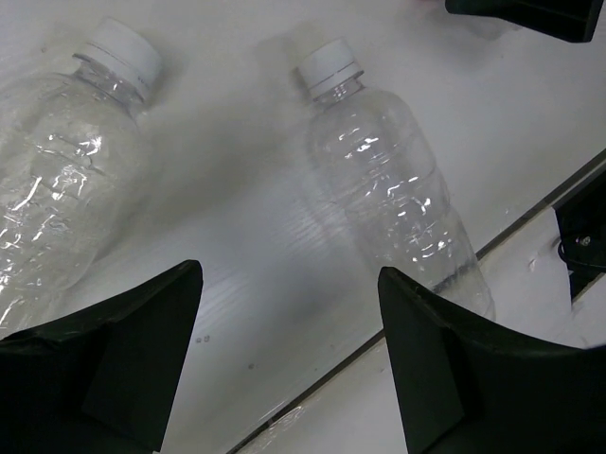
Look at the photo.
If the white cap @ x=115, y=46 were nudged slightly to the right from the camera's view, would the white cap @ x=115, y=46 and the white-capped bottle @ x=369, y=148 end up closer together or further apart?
closer together
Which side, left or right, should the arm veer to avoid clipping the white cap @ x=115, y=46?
right
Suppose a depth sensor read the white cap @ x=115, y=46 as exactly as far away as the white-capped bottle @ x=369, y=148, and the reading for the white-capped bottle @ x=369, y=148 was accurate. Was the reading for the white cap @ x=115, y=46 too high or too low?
too high
